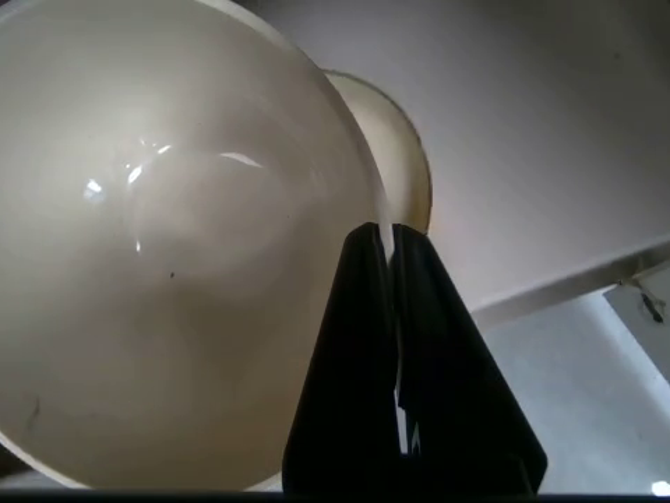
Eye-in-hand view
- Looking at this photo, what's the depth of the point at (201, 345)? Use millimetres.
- 184 mm
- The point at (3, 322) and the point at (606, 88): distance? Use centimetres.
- 25.9 cm
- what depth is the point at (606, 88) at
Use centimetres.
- 20.2 cm
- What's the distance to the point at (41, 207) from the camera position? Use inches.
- 6.7 in
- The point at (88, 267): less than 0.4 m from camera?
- Yes
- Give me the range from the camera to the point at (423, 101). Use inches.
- 9.3 in
